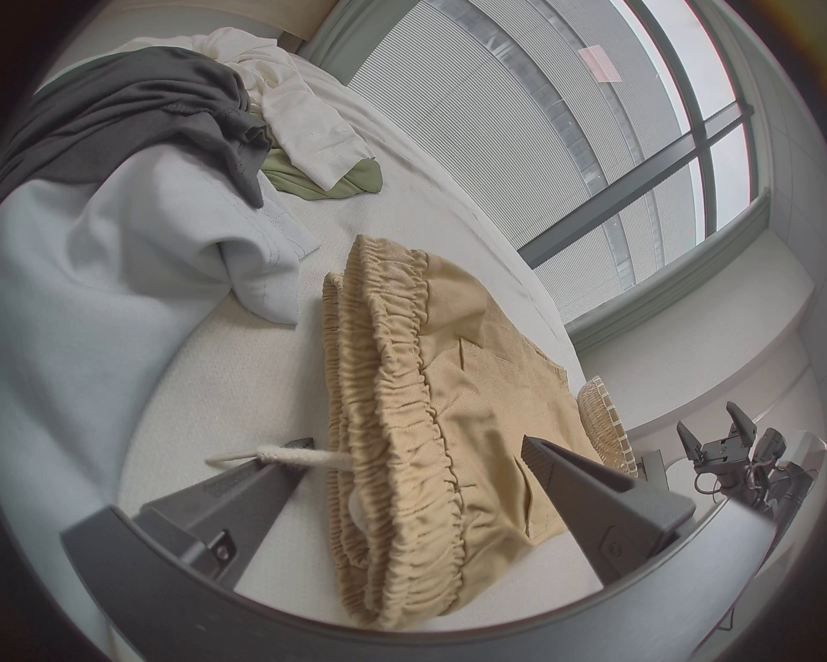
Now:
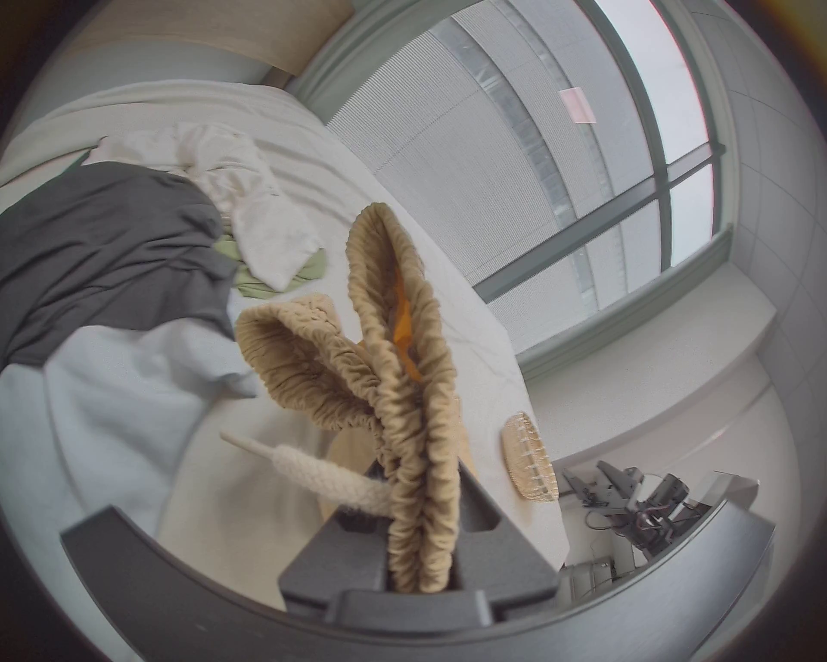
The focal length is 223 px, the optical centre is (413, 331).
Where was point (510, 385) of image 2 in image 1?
[569, 354]
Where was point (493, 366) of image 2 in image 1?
[553, 331]
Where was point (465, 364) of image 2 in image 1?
[535, 323]
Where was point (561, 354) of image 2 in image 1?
[608, 325]
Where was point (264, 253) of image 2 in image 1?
[306, 140]
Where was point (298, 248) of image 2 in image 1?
[349, 148]
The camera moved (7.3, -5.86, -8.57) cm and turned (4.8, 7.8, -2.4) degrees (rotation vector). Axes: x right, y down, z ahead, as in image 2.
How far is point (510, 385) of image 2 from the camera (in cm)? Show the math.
In image 1: (569, 354)
Lens distortion: too large to triangulate
Depth by eye ≈ 90.9 cm
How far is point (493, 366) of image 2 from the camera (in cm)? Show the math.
In image 1: (553, 331)
Lens distortion: too large to triangulate
Depth by eye ≈ 83.0 cm
